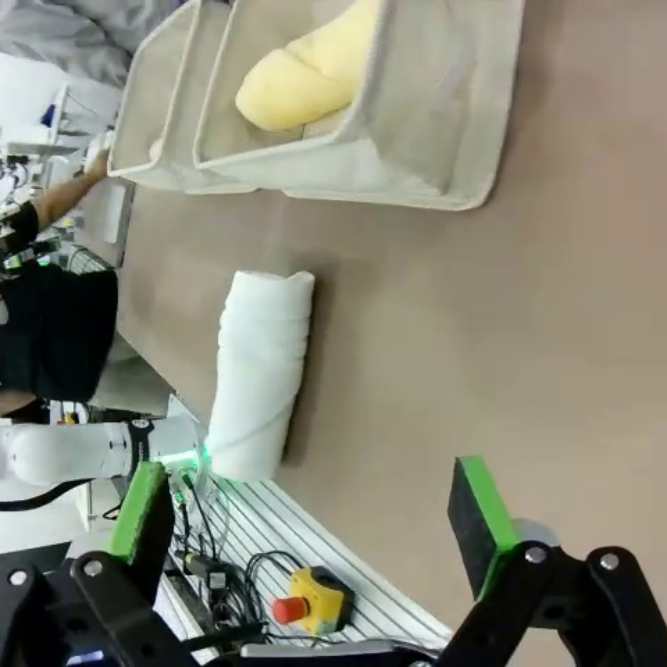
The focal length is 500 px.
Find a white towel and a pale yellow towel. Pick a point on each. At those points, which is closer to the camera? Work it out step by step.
White towel: pixel (261, 370), depth ≈ 47.0 cm
Pale yellow towel: pixel (306, 68), depth ≈ 40.4 cm
Comparison: 40.4 < 47.0
Answer: pale yellow towel
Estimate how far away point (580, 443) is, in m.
0.280
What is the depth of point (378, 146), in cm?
28.1
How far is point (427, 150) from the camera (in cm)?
30.5
